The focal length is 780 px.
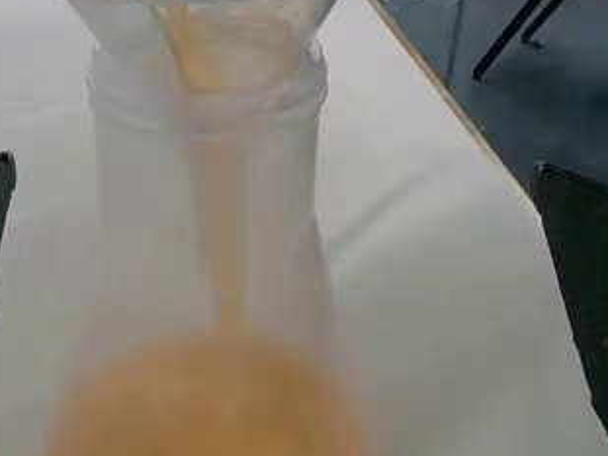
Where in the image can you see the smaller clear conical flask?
(204, 329)

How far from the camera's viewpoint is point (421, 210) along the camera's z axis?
1.098 feet

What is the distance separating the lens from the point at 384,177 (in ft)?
1.16

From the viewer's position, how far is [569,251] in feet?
0.32

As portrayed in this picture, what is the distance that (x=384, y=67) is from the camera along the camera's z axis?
465 millimetres

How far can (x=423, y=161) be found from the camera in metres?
0.37

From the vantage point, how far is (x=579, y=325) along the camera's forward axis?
0.10 meters

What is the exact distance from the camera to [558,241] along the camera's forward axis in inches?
3.99

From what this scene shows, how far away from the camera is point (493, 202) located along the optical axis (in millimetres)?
345
